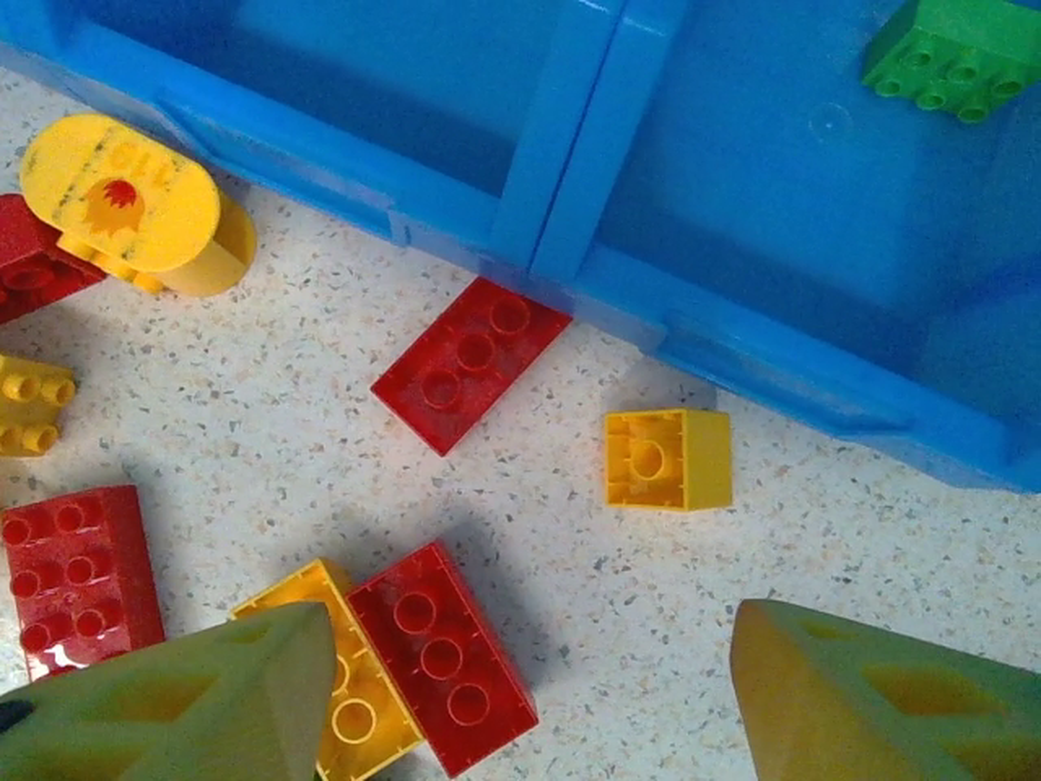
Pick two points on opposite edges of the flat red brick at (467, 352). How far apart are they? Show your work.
Physical size ≈ 3.2 cm
Opposite edges: (434, 320), (507, 390)
Size in the image = √((507 - 434)² + (390 - 320)²) = 101 px
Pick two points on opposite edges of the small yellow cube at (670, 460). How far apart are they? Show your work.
Physical size ≈ 4.1 cm
Opposite edges: (605, 460), (731, 460)
Size in the image = 731 - 605 = 126 px
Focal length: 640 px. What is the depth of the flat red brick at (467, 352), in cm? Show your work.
Depth = focal length × physical size / size in the image = 640 × 3.2 / 101 = 20.3 cm
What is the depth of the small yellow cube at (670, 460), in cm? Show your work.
Depth = focal length × physical size / size in the image = 640 × 4.1 / 126 = 20.8 cm
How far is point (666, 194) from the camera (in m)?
0.232
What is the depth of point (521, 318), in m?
0.204
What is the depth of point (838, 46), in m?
0.240
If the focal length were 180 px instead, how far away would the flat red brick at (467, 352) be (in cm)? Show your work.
Depth = focal length × physical size / size in the image = 180 × 3.2 / 101 = 5.7 cm
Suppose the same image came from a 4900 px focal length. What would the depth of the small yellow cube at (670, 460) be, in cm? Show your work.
Depth = focal length × physical size / size in the image = 4900 × 4.1 / 126 = 159.4 cm
